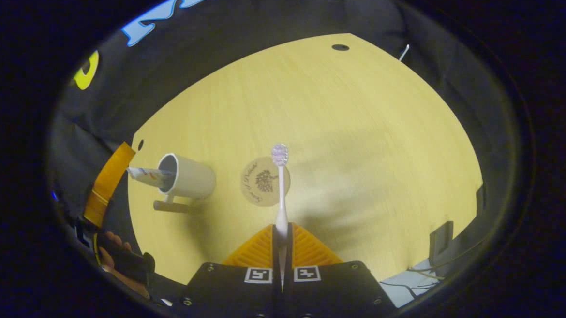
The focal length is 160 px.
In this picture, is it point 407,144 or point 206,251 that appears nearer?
point 407,144

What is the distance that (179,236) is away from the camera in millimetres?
274

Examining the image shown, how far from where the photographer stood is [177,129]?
403mm

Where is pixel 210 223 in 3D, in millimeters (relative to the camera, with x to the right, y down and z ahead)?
(-145, 145, 262)

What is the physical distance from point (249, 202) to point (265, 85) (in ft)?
1.010

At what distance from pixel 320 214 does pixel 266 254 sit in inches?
5.82

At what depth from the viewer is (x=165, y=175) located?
0.208 meters

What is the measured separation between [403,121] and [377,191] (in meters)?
0.163

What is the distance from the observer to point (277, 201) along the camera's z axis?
241 millimetres

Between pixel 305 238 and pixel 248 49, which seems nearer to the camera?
pixel 305 238

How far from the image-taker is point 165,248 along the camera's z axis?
0.898 feet

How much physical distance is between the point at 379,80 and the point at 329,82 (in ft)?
0.406

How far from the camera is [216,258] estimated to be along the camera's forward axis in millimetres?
231

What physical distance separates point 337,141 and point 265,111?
16.5 centimetres

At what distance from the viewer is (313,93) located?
0.297 m

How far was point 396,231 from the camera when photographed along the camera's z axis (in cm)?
16.9

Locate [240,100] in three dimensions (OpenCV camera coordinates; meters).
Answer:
(-0.105, -0.166, 0.354)

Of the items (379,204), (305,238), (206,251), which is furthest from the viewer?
(206,251)

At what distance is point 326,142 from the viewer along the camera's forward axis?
25.4 centimetres

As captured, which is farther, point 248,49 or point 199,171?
point 248,49

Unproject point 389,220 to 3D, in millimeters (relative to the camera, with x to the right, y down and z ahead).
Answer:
(164, 105, 180)

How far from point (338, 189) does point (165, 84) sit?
683 mm

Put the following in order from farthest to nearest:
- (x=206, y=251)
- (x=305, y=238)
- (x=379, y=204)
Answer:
(x=206, y=251) > (x=379, y=204) > (x=305, y=238)
